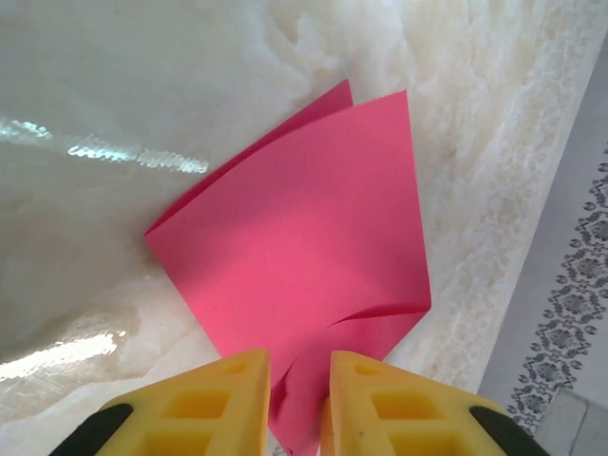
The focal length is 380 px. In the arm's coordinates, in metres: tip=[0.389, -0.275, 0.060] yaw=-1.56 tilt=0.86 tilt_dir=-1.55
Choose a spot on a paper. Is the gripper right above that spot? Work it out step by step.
Paper: at (292, 252)
Going straight down, the gripper lands at: (203, 302)
Error right in the image ≈ 0.036 m
Error up in the image ≈ 0.006 m
Image right, in the arm's axes = (cos(yaw), sin(yaw)) = (cos(-1.56), sin(-1.56)) = (0.011, -1.000)
Image up, in the arm's axes = (-sin(yaw), cos(yaw)) = (1.000, 0.011)
Move = error right × image right + error up × image up = 0.036 × (0.011, -1.000) + 0.006 × (1.000, 0.011) = (0.006, -0.036) m
New position = tip + move = (0.389, -0.275) + (0.006, -0.036) = (0.395, -0.311) m
Distance to move = √(0.006² + (-0.036)²) = 0.036 m
Lined up (within 0.02 m)? 0.036 ≥ 0.02, so no
